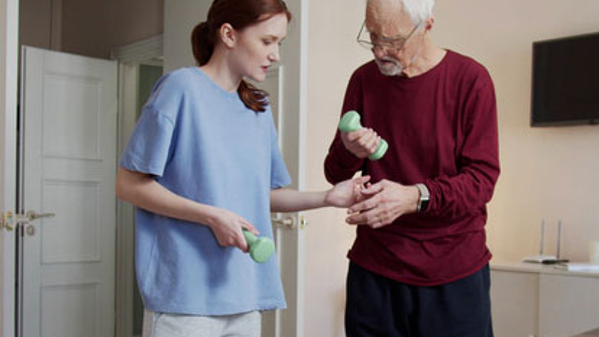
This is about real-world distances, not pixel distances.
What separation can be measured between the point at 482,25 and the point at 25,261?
2928 millimetres

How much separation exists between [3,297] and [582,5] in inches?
118

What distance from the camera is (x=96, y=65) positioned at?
17.2 ft

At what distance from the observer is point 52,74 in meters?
5.05

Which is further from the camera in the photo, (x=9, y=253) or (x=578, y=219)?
(x=578, y=219)

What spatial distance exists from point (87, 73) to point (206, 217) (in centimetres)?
375

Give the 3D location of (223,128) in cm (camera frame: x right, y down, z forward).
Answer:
(-16, -9, 182)

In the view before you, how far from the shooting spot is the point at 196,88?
5.87 feet

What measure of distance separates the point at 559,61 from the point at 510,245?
103cm

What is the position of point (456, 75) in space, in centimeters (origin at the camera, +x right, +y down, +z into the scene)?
(37, -22, 199)

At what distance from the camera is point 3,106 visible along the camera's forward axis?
3096 millimetres

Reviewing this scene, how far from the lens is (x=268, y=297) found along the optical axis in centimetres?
187

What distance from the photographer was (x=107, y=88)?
5292 millimetres

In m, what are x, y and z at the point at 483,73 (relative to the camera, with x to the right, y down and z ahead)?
(0.44, -0.23, 2.00)

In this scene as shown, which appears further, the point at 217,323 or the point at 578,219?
the point at 578,219

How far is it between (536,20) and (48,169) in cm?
287

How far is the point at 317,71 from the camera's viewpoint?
4501 mm

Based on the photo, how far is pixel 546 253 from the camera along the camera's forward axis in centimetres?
423

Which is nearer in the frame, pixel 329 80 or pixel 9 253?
pixel 9 253

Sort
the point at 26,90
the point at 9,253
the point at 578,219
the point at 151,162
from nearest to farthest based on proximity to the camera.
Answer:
the point at 151,162
the point at 9,253
the point at 578,219
the point at 26,90

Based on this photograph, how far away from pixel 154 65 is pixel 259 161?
12.5 ft

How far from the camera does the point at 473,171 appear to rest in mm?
1921

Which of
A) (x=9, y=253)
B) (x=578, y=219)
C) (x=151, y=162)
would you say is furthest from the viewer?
(x=578, y=219)
